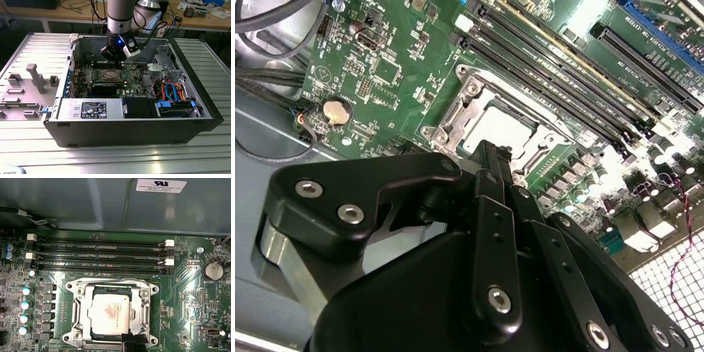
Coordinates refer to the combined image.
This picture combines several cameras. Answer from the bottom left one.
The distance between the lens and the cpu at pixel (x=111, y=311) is 224 mm.
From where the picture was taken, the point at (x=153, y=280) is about 236 mm away.
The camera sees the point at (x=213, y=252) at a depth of 240 mm.
